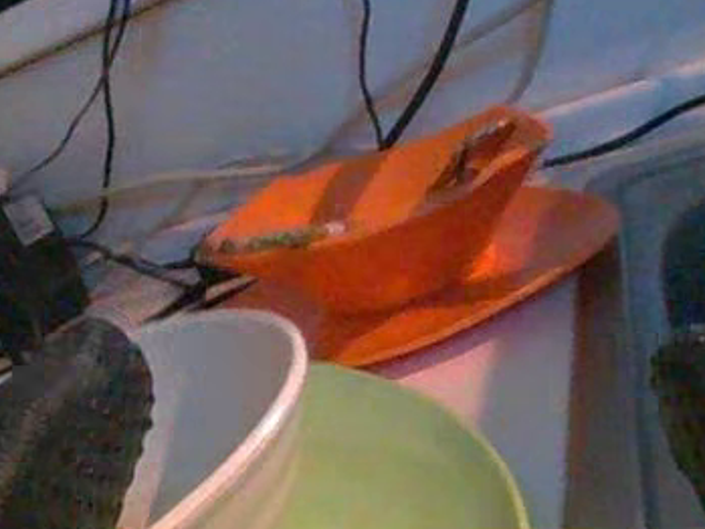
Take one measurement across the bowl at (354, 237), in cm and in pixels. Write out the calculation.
Physical size: about 13.4 cm
Endpoints: (242, 274), (524, 181)
Size in pixels = sqrt((524 - 242)^2 + (274 - 181)^2) = 297 px
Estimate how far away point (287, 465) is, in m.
0.175
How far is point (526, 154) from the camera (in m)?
0.349
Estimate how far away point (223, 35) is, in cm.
56.9
